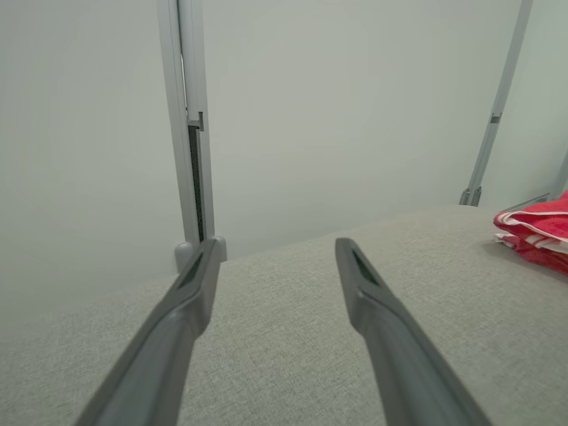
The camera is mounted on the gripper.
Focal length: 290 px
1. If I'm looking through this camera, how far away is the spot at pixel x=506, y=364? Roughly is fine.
8 in
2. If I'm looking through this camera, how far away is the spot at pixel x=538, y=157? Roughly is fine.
51 in
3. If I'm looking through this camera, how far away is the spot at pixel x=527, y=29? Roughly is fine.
36 in
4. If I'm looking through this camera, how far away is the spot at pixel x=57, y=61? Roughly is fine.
17 in
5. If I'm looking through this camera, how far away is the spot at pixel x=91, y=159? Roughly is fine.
20 in
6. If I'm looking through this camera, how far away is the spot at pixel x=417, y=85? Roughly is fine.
32 in
